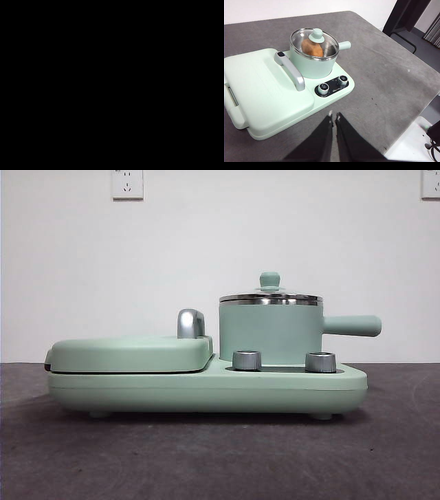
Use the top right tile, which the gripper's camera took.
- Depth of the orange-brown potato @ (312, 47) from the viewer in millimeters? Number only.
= 478
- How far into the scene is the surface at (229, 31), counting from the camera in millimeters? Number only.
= 632
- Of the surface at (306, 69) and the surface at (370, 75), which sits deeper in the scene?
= surface at (370, 75)
